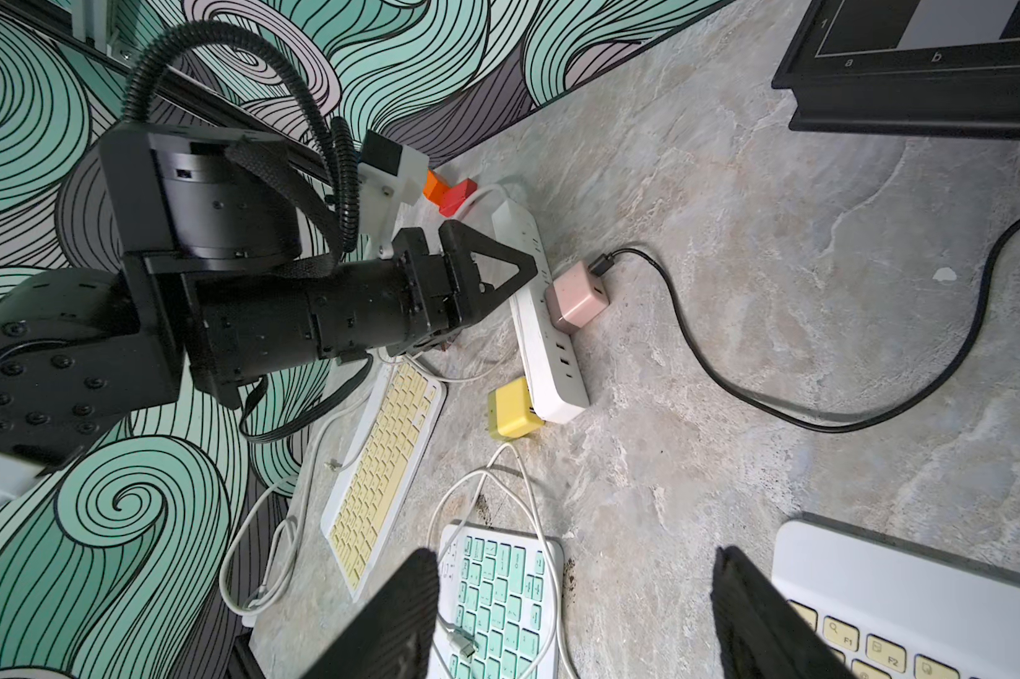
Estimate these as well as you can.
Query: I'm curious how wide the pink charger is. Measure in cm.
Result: 5.1 centimeters.
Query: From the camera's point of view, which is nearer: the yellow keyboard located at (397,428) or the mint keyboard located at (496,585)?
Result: The mint keyboard.
